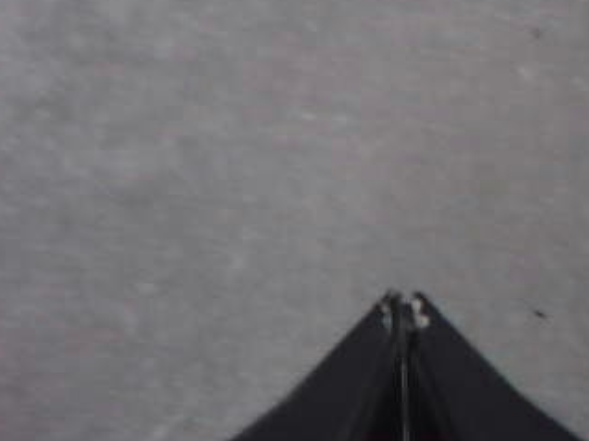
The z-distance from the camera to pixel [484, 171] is 364 millimeters.
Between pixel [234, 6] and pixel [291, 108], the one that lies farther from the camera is pixel [234, 6].
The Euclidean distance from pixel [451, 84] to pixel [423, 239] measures 130 millimeters.
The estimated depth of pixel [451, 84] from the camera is 427 millimeters.
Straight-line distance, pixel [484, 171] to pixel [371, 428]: 280 millimeters.
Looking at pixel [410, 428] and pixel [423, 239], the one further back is pixel [423, 239].
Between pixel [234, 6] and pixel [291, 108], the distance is 125 millimeters.
